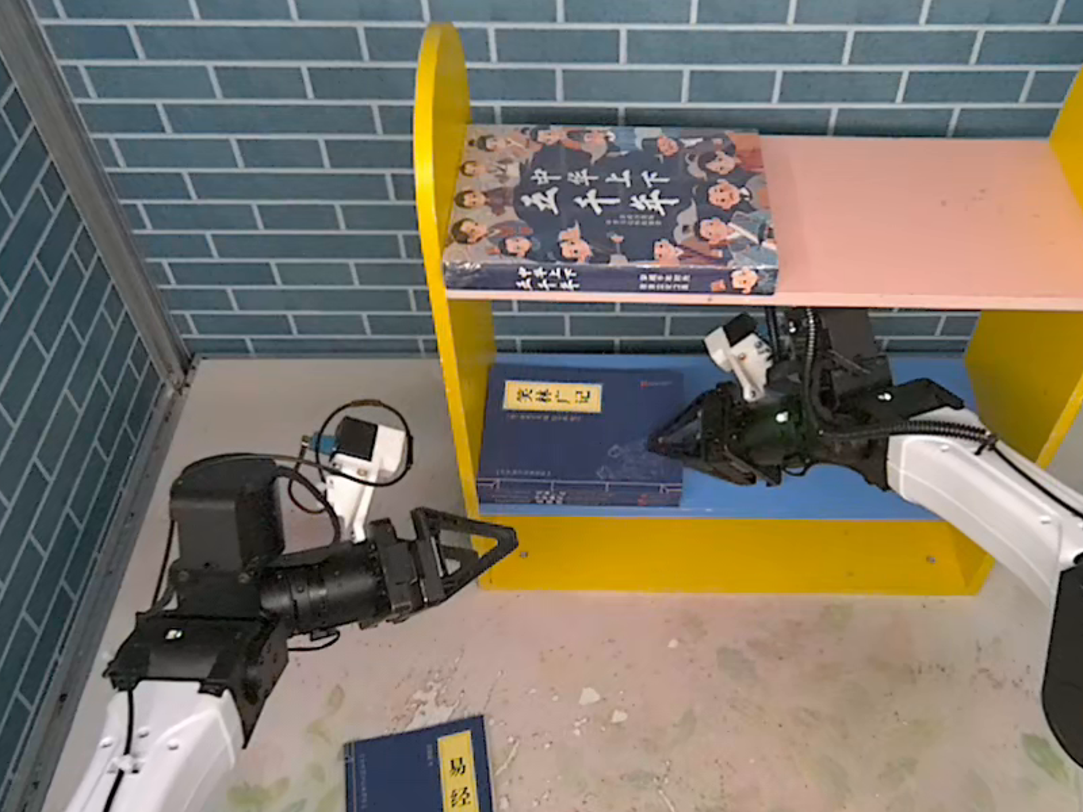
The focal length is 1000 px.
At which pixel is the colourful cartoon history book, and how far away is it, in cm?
(538, 209), 73.6 cm
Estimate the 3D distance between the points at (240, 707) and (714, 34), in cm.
74.1
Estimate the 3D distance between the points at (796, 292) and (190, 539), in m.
0.440
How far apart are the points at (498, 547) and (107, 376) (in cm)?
67.7
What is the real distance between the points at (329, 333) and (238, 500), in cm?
69.5
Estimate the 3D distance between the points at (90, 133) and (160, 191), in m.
0.090
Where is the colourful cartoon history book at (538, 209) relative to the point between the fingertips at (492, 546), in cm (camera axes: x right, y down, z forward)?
3.6, -25.1, -1.9
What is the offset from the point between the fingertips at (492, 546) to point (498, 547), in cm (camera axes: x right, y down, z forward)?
1.0, -0.3, -4.4
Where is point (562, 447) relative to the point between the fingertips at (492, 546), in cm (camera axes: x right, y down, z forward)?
4.4, -7.5, 17.7
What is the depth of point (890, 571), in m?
1.033
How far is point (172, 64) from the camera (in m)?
0.985
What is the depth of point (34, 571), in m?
0.992
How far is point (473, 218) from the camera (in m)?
0.726
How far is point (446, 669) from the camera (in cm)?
97.9
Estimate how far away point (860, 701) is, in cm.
95.3
